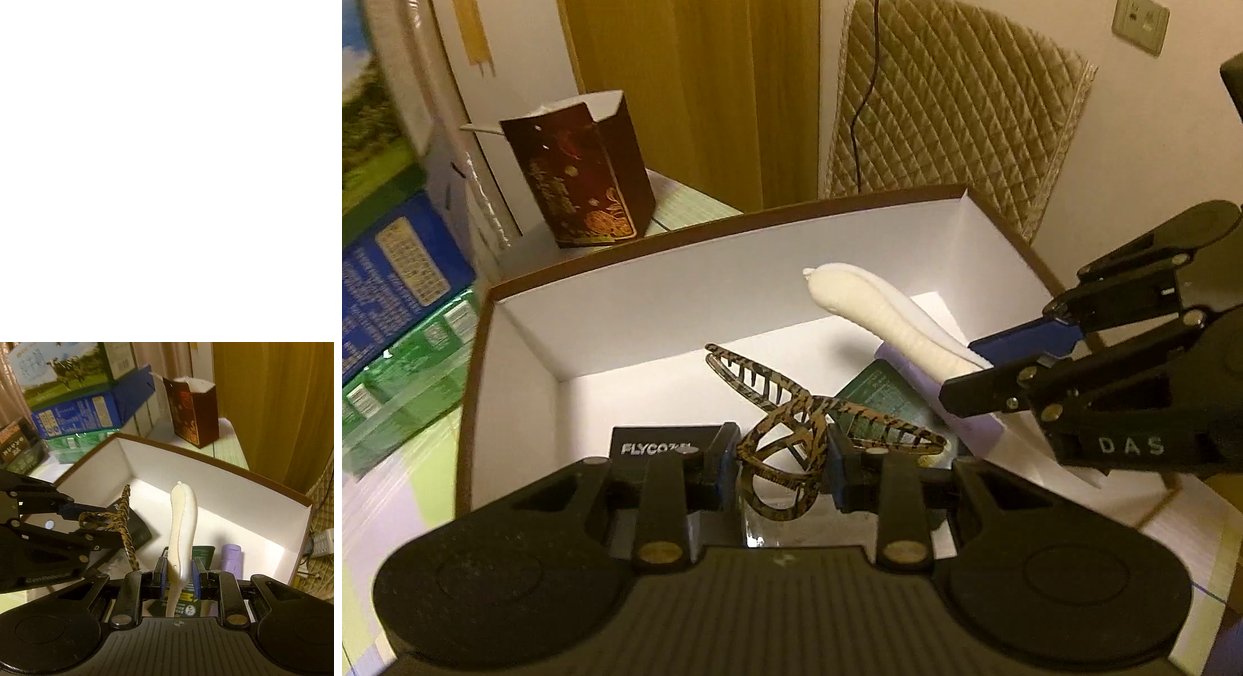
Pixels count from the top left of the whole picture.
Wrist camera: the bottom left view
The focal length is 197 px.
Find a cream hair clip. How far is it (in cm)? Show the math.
Location: (183, 523)
Edge pixels: (168, 549), (192, 550)
Size in pixels = √((192 - 168)² + (550 - 549)²) = 24 px
Real size ≈ 1.8 cm
Distance from the camera = focal length · real size / size in pixels = 197 · 1.8 / 24 = 14.8 cm
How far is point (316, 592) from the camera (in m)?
0.473
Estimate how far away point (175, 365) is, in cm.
99.8
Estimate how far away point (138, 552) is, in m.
0.306
